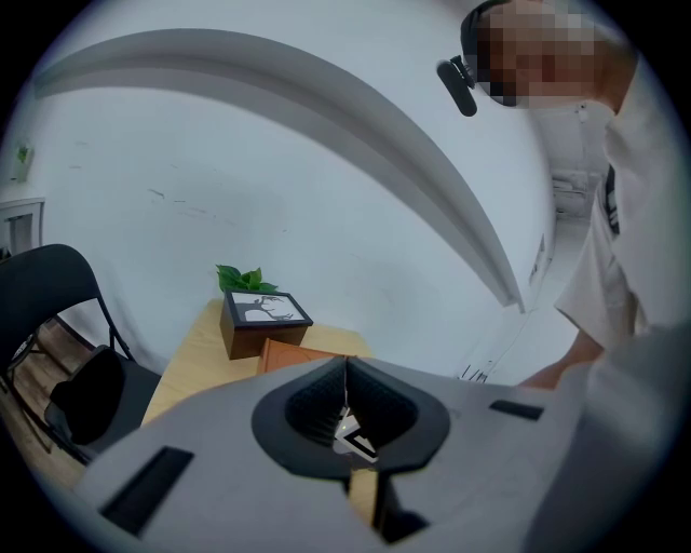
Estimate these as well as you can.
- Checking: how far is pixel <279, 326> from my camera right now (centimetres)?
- It's roughly 36.1 centimetres from the lens.
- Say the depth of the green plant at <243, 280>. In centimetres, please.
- 45.6 centimetres.
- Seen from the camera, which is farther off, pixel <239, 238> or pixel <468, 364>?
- That would be pixel <468, 364>.
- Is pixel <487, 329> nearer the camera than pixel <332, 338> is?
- no
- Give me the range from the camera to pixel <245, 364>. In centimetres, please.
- Depth: 32.8 centimetres.
